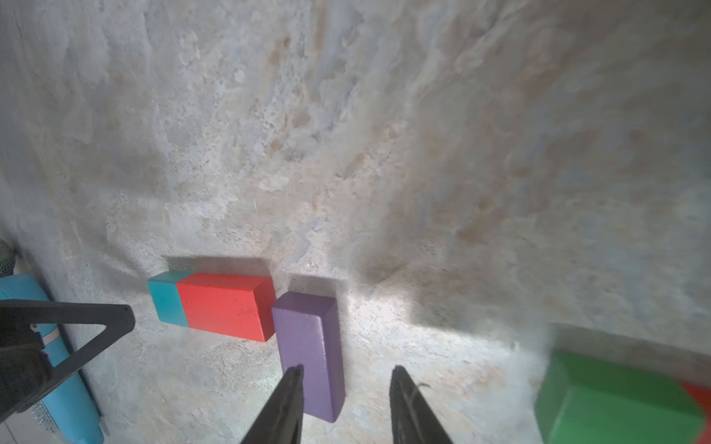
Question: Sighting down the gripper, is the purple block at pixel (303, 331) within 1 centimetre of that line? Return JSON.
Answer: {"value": false}

